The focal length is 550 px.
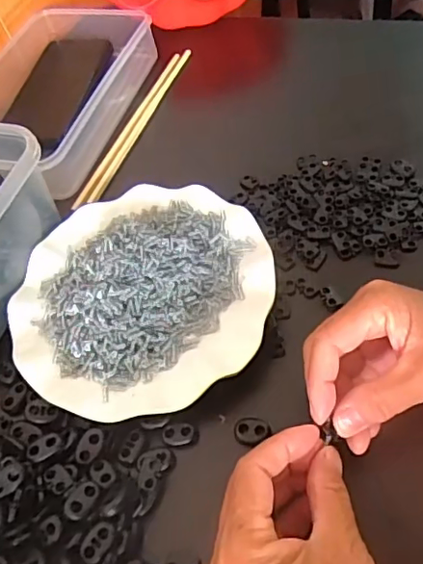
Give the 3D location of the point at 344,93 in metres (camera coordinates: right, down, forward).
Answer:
(0.140, -0.198, 0.548)

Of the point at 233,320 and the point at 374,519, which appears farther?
the point at 374,519

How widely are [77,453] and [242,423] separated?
0.325 feet

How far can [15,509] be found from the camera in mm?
324

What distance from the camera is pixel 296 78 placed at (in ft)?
1.899

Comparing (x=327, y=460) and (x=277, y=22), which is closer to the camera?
(x=327, y=460)

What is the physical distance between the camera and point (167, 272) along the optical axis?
392 mm

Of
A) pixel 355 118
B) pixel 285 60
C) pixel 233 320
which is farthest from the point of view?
pixel 285 60

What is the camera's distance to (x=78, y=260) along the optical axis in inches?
16.39

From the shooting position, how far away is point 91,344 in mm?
377

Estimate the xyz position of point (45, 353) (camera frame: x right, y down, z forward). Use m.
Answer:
(-0.111, 0.047, 0.389)

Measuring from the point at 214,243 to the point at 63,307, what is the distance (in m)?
0.116

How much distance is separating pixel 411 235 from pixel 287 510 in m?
0.209

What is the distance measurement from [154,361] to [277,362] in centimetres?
8.1

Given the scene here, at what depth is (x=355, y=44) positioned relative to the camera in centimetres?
54.9

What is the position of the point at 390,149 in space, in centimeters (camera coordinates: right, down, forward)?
(15.1, -11.1, 44.1)

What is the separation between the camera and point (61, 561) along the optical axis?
312 millimetres

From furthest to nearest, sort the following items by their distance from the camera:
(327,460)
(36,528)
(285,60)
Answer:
(285,60) → (36,528) → (327,460)

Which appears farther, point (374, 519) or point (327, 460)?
point (374, 519)

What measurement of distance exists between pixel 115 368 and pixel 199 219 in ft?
0.415

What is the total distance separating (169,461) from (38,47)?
49.9cm

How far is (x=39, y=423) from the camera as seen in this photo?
362mm

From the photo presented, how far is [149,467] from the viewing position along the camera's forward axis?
341mm
